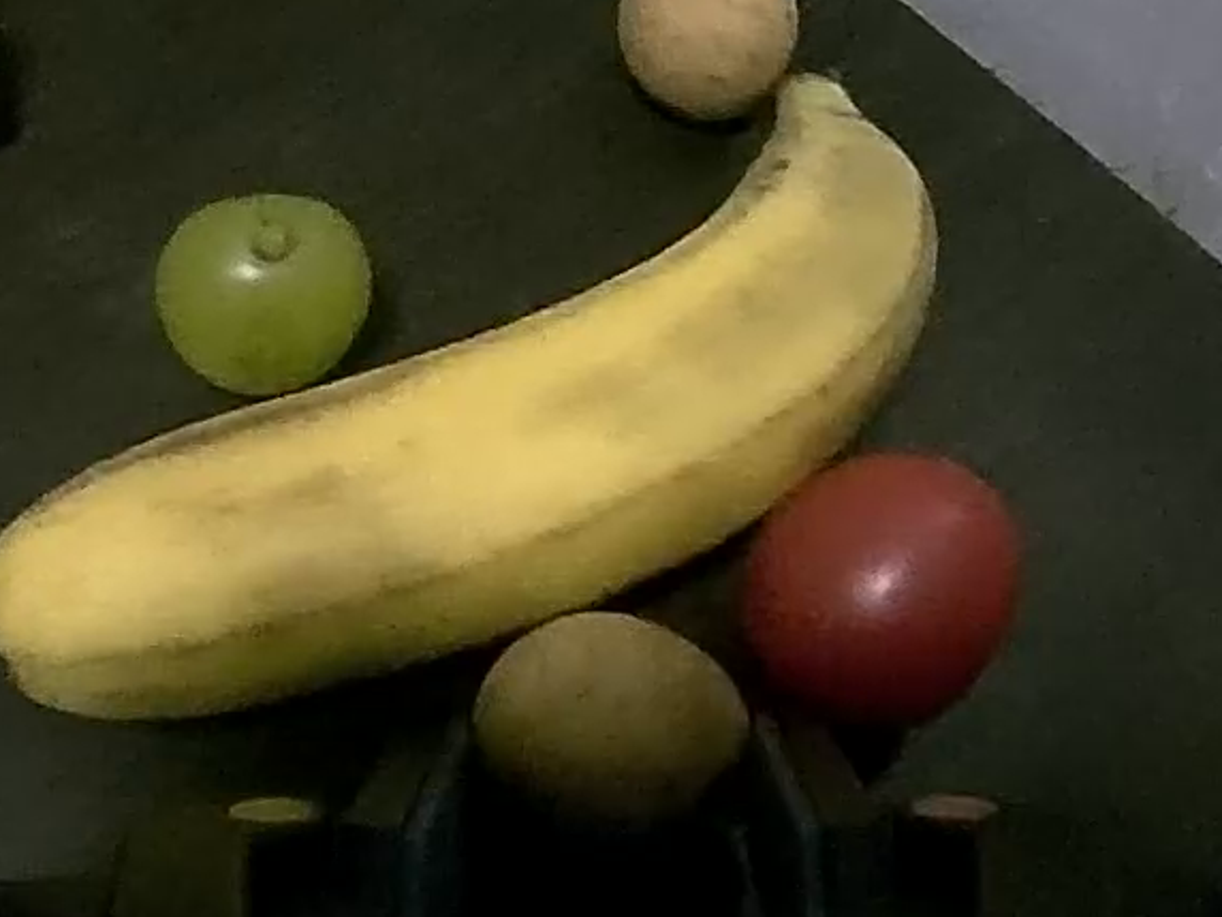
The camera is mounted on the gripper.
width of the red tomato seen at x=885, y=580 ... 3.0 cm.
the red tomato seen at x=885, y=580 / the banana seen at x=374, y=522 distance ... 5.3 cm.
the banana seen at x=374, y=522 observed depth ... 15.1 cm.
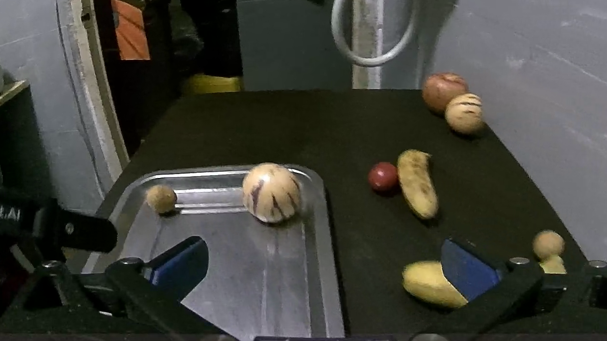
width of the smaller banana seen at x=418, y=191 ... 2.8 cm.
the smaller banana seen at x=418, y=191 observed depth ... 31.3 cm.
